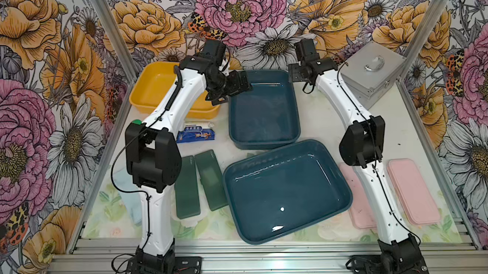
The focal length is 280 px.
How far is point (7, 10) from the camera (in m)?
0.64
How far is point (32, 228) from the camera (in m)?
0.70
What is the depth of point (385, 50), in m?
1.11
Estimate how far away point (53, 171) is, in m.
0.78
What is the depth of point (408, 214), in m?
0.84
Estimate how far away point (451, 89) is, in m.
0.96
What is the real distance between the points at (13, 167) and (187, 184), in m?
0.44
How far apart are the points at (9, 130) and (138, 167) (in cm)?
34.7
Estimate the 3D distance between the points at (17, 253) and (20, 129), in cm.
29.3
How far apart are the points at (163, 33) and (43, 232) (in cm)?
74.5
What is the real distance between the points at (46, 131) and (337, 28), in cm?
102.4
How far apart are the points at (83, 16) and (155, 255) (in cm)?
77.0
